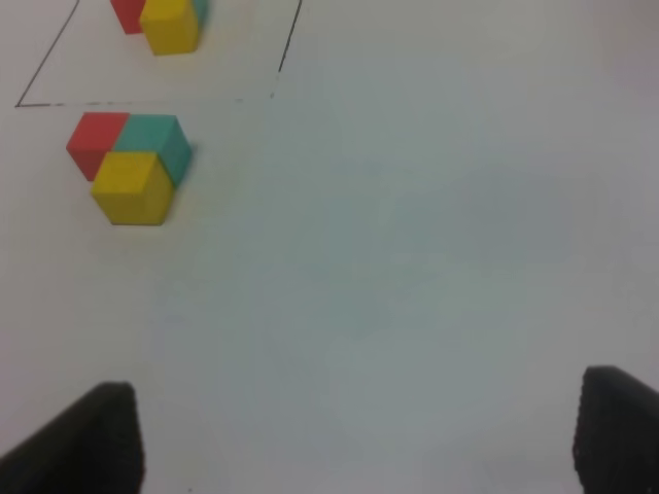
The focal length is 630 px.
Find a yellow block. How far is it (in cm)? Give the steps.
Location: (131, 189)
Endpoints: (92, 187), (173, 189)
Span in pixels = √((173 - 92)² + (189 - 187)²) = 81 px
Actual span ≈ 5.6 cm
Depth = focal length × actual span / span in pixels = 630 × 5.6 / 81 = 43.6 cm
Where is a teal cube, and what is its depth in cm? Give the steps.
Location: (147, 133)
Endpoints: (126, 122), (190, 160)
Span in pixels = √((190 - 126)² + (160 - 122)²) = 74 px
Actual span ≈ 5.2 cm
Depth = focal length × actual span / span in pixels = 630 × 5.2 / 74 = 44.3 cm
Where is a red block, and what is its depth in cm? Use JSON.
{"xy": [97, 133], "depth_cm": 44.9}
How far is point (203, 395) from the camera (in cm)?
36.0
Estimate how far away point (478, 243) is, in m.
0.408
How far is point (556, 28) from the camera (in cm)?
53.5
